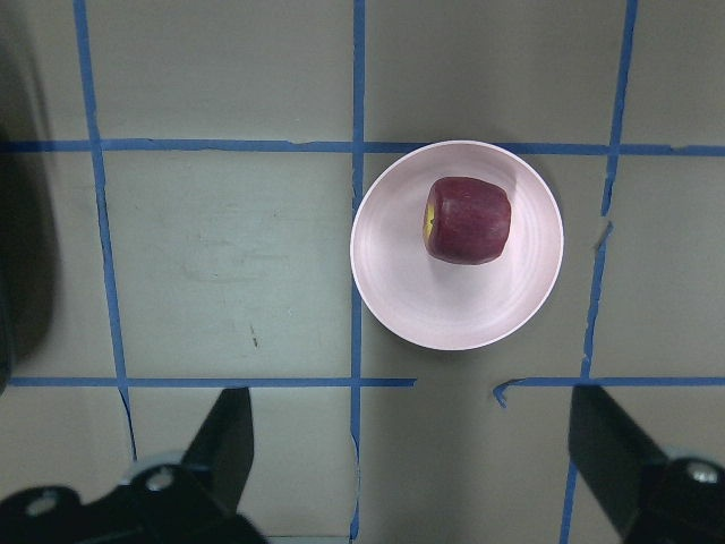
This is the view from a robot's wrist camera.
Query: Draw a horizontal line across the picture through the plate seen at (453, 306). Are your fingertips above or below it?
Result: In the picture, the fingertips are below the plate seen at (453, 306).
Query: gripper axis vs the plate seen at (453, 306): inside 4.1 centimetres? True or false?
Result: false
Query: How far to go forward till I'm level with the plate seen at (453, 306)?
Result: Roughly 36.2 centimetres.
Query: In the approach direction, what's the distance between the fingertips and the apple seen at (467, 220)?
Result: That'd be 28.2 centimetres.
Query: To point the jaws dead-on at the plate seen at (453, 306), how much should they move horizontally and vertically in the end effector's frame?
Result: Shift 6.2 centimetres right and 7.3 centimetres down.
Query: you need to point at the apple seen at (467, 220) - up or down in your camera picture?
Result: It's up.
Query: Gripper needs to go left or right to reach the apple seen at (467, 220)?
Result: Should be right.
